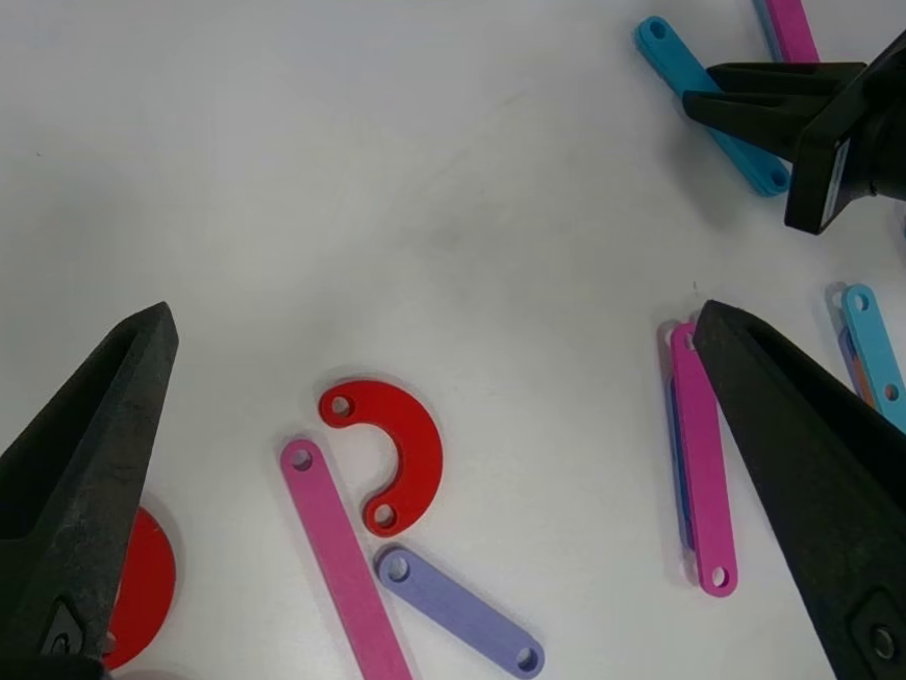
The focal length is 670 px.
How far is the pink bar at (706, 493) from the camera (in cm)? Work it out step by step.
True size ~ 13.0 cm
Edges: (686, 324), (719, 596)
Apparent size = sqrt((719 - 686)**2 + (596 - 324)**2) = 274 px
Depth = focal length * true size / apparent size = 670 * 13.0 / 274 = 31.8 cm
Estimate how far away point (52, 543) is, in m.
0.074
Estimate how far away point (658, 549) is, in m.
0.321
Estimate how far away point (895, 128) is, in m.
0.281
